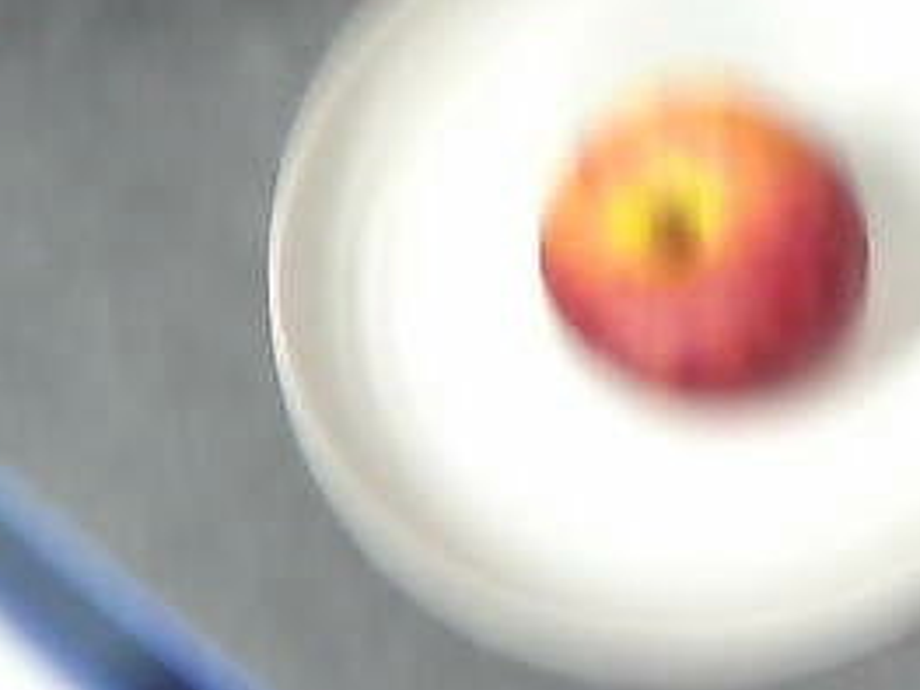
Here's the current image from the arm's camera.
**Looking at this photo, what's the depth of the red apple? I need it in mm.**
Roughly 317 mm

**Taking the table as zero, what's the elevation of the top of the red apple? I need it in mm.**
Roughly 66 mm

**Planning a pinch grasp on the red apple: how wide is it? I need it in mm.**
Roughly 66 mm

